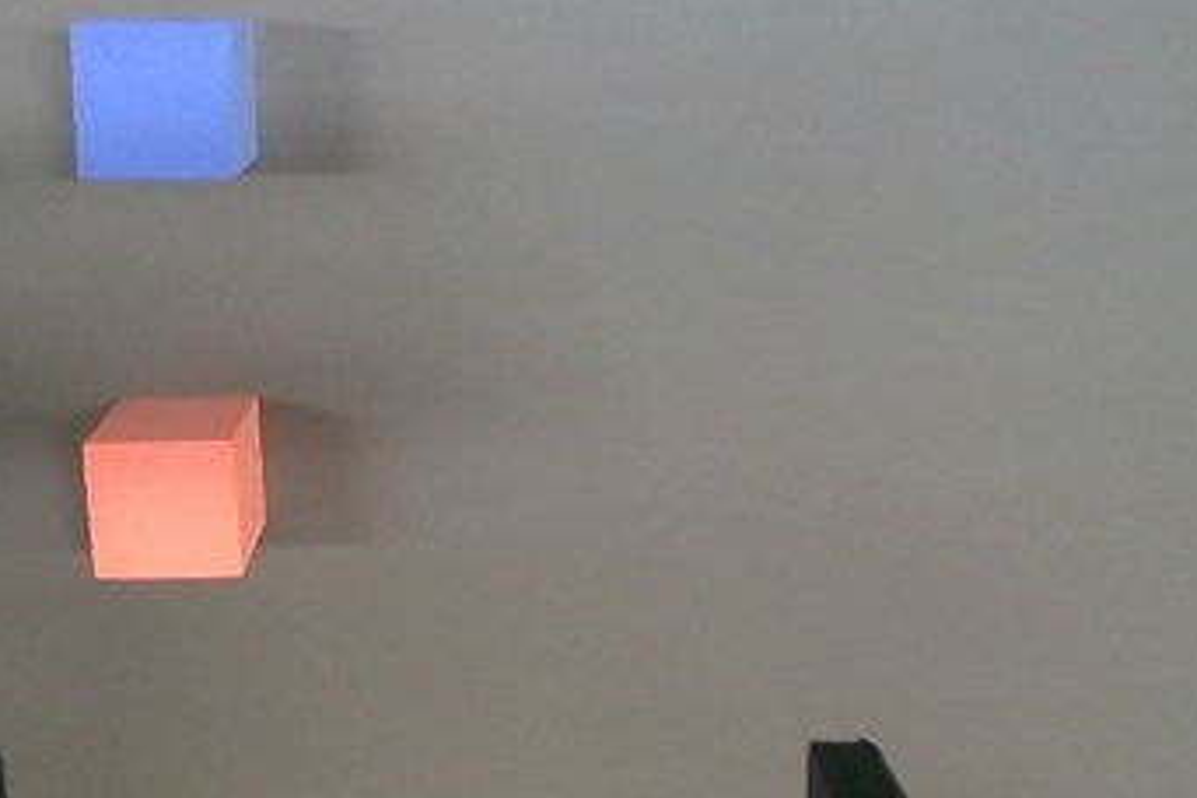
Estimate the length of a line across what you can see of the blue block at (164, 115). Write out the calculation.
Actual span ≈ 6.0 cm
Opposite edges: (164, 22), (164, 180)
Span in the image = 180 - 22 = 158 px
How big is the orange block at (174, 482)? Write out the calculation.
Actual span ≈ 7.6 cm
Opposite edges: (171, 402), (179, 580)
Span in the image = √((179 - 171)² + (580 - 402)²) = 178 px
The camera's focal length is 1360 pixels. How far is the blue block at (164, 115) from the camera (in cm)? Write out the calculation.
Distance = focal length · actual span / span in the image = 1360 · 6.0 / 158 = 51.6 cm
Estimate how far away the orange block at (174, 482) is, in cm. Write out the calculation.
Distance = focal length · actual span / span in the image = 1360 · 7.6 / 178 = 58.1 cm
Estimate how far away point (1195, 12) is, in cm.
56.1
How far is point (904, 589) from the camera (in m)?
0.623
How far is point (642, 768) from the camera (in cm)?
64.5
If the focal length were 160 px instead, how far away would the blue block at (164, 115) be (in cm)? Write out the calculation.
Distance = focal length · actual span / span in the image = 160 · 6.0 / 158 = 6.1 cm
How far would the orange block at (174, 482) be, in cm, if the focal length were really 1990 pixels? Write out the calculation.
Distance = focal length · actual span / span in the image = 1990 · 7.6 / 178 = 85.0 cm
